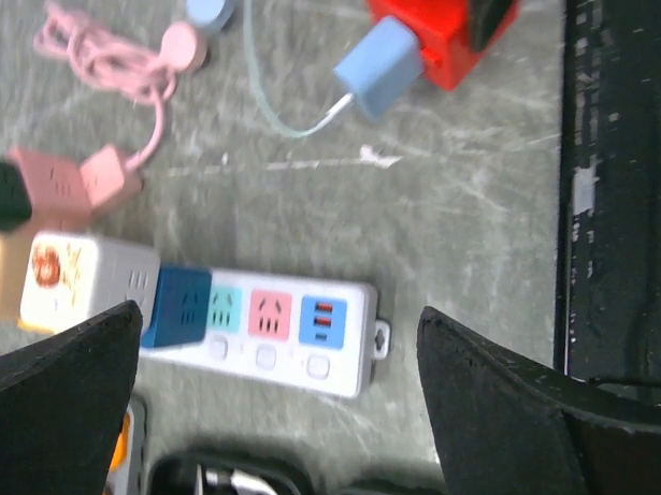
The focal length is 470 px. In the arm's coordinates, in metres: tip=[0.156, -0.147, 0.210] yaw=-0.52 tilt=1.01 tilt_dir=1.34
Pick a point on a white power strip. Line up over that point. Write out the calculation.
White power strip: pixel (273, 322)
Going straight down, the gripper lands at: (404, 302)
Offset right in the image ≈ -0.090 m
Offset up in the image ≈ -0.016 m
Image right, in the arm's axes = (cos(yaw), sin(yaw)) = (cos(-0.52), sin(-0.52)) = (0.868, -0.497)
Image up, in the arm's axes = (-sin(yaw), cos(yaw)) = (0.497, 0.868)
Move = offset right × image right + offset up × image up = -0.090 × (0.868, -0.497) + (-0.016) × (0.497, 0.868) = (-0.086, 0.031) m
Goal = tip + move = (0.156, -0.147) + (-0.086, 0.031) = (0.070, -0.116) m
Length of the move = √((-0.086)² + 0.031²) = 0.091 m
Lined up to begin with (within 0.02 m)? 0.091 ≥ 0.02, so no
